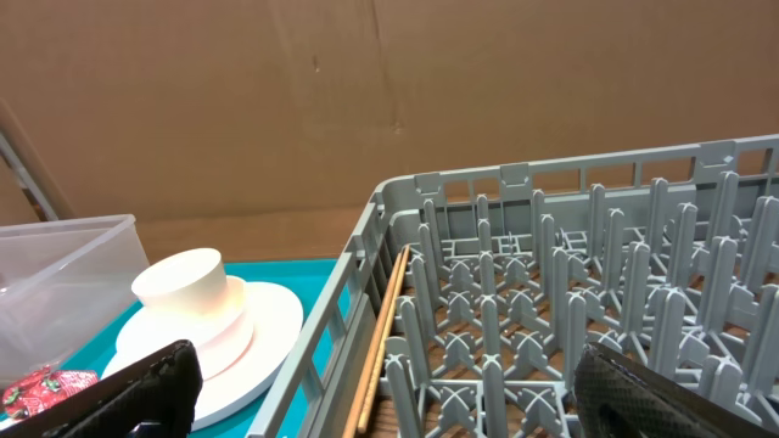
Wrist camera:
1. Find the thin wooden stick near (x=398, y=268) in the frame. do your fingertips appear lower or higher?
lower
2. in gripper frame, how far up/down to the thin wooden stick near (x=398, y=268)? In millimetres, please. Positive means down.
157
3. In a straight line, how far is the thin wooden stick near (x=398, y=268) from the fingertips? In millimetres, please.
335
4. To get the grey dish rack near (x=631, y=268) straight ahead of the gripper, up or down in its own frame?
down
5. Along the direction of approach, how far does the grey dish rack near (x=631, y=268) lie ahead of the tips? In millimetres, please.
171
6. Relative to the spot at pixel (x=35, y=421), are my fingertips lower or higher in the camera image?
higher
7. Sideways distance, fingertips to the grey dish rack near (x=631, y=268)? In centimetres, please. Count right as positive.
17.5
